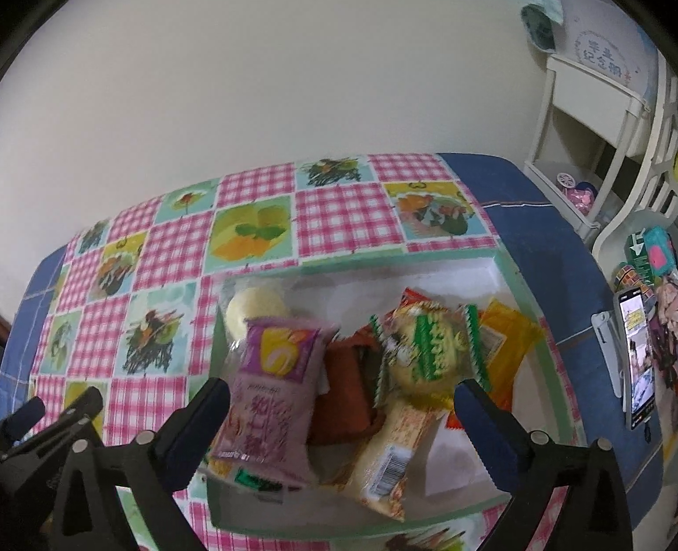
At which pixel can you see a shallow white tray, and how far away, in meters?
(502, 272), 0.251 meters

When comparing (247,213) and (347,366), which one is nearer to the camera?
(347,366)

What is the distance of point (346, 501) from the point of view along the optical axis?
0.488 ft

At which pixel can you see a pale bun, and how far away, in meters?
(255, 309), 0.218 meters

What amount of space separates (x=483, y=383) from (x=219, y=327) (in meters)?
0.21

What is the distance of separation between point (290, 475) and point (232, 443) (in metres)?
0.04

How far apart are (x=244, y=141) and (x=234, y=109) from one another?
6.0cm

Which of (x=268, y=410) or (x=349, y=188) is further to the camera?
(x=349, y=188)

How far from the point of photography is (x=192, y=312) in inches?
10.60

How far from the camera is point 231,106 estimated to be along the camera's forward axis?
1.105 feet

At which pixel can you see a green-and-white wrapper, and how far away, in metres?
(427, 356), 0.153 metres

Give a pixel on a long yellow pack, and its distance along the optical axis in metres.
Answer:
(392, 457), 0.139 metres

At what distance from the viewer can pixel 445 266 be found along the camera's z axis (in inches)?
10.61

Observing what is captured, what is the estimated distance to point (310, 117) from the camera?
37.6 centimetres

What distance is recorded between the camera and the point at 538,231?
315mm

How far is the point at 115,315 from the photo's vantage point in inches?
10.78

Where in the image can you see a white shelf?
(594, 122)

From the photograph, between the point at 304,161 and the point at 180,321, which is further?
the point at 304,161

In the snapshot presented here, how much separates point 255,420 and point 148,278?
0.29 meters

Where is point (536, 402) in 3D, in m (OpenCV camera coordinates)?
(0.179, 0.109, 0.176)

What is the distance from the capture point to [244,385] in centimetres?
13.5

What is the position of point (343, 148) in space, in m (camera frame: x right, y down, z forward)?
(0.008, -0.214, 0.423)

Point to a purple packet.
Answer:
(273, 387)
